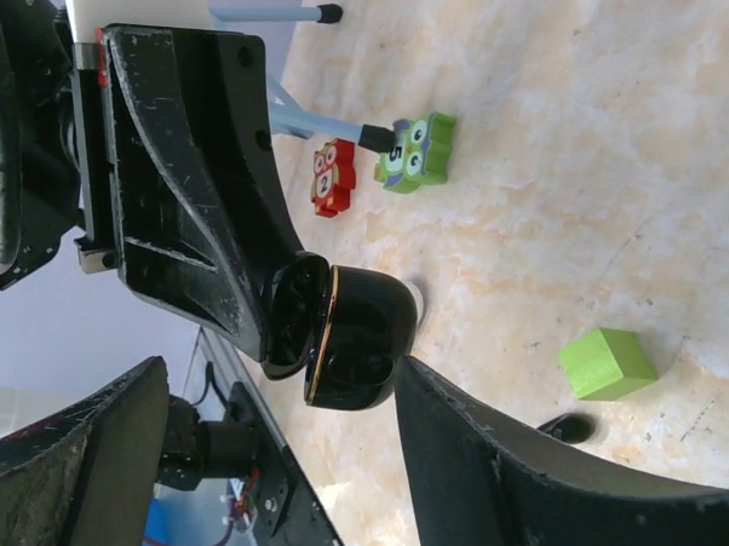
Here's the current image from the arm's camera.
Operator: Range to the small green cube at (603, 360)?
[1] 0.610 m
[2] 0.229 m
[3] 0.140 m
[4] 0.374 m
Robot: [2]
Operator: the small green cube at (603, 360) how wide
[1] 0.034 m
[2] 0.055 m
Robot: [1]
